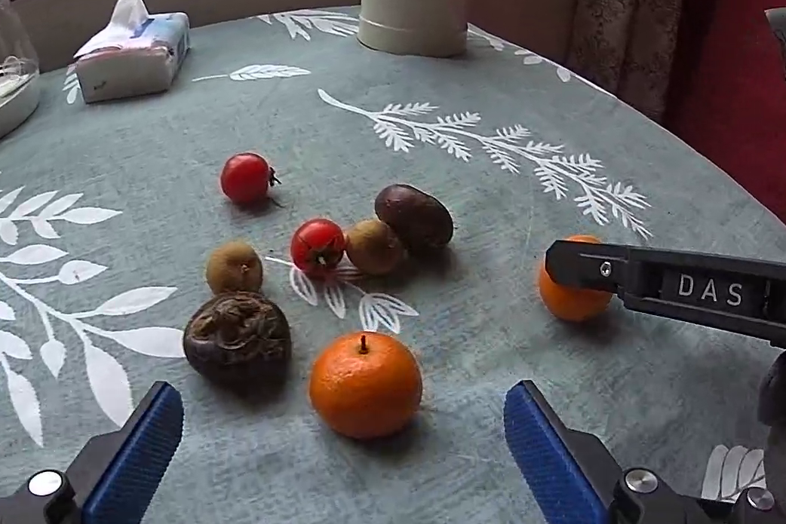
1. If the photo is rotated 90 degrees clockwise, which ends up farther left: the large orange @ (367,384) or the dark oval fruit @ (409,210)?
The large orange.
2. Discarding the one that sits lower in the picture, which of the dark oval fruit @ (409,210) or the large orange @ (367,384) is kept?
The dark oval fruit.
